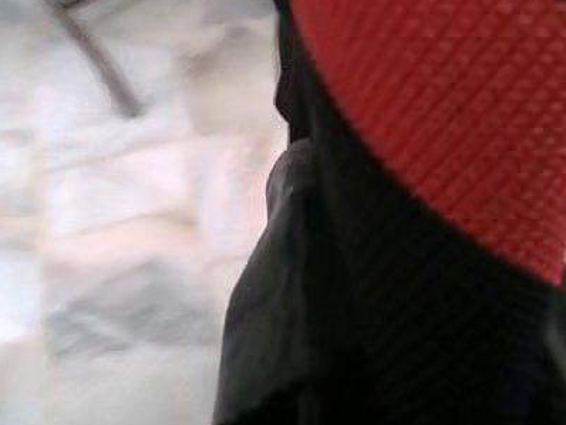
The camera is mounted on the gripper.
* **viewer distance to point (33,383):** 0.819 m
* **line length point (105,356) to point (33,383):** 0.099 m
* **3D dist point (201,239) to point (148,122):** 0.264 m
